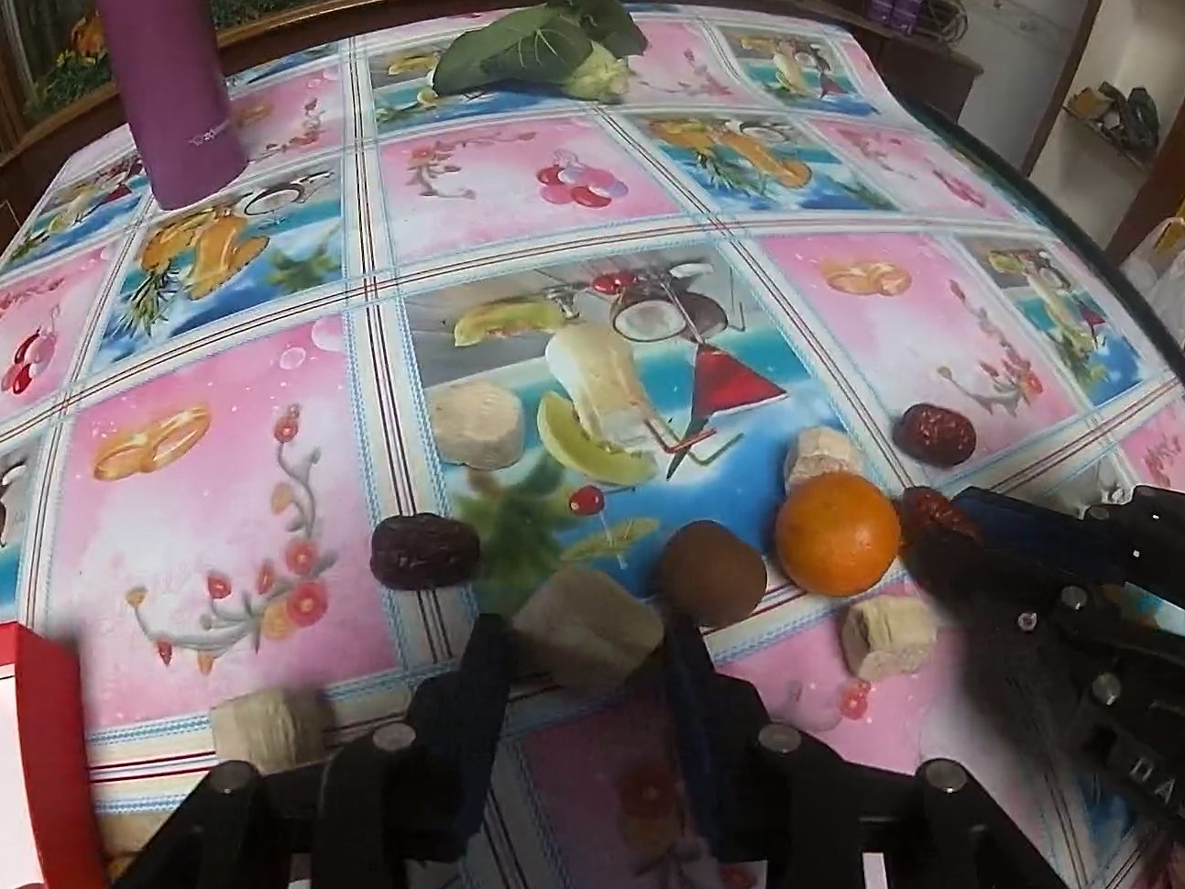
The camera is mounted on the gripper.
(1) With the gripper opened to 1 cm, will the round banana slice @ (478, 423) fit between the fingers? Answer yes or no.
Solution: No
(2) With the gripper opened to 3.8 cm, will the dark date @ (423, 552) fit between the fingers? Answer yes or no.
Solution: Yes
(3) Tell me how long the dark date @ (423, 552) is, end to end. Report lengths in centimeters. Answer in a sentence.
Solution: The true length of the dark date @ (423, 552), not its pixel size, is 2.6 cm.
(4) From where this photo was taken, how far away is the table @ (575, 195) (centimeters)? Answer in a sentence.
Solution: Looking through the camera, the table @ (575, 195) is about 23.0 cm away.
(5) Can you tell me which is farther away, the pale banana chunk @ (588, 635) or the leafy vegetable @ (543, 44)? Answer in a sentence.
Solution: Between the pale banana chunk @ (588, 635) and the leafy vegetable @ (543, 44), the greater distance from the camera belongs to the leafy vegetable.
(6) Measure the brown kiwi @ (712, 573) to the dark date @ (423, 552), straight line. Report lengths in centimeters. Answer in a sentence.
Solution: The distance separating the brown kiwi @ (712, 573) and the dark date @ (423, 552) is roughly 6.5 cm.
